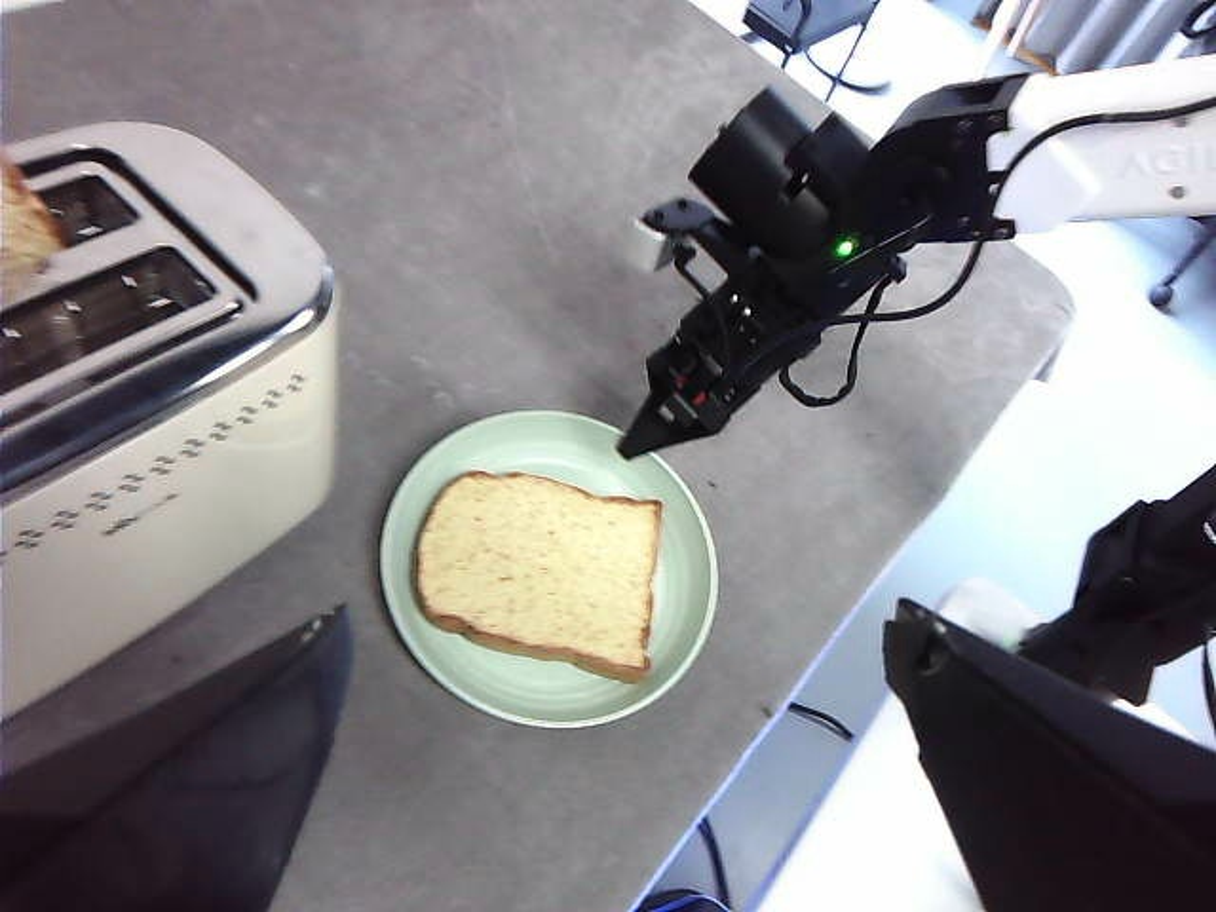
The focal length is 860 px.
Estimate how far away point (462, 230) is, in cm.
69.1
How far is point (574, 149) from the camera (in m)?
0.79
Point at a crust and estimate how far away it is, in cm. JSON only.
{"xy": [538, 650], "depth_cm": 49.2}
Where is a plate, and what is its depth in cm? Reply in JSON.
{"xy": [559, 445], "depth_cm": 59.3}
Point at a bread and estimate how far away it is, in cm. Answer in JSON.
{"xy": [534, 565], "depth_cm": 53.2}
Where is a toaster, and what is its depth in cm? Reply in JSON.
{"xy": [171, 342], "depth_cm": 34.3}
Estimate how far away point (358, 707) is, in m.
0.47
